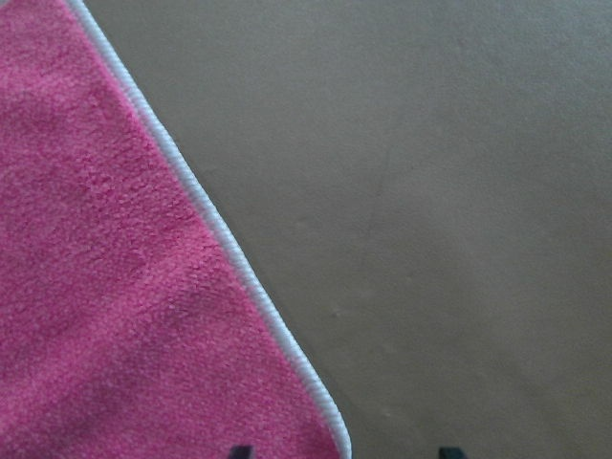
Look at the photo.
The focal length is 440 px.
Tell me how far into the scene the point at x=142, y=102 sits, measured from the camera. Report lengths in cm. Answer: 17.2 centimetres
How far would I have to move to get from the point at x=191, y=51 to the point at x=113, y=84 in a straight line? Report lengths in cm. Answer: 3.3 centimetres
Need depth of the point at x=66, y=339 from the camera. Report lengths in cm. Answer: 16.5 centimetres
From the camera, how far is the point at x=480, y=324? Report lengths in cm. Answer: 16.0 centimetres
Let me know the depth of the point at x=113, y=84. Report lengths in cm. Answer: 17.3 centimetres
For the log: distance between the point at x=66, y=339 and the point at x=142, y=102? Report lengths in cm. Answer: 9.5 centimetres
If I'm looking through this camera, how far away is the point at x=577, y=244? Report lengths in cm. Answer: 16.1 centimetres
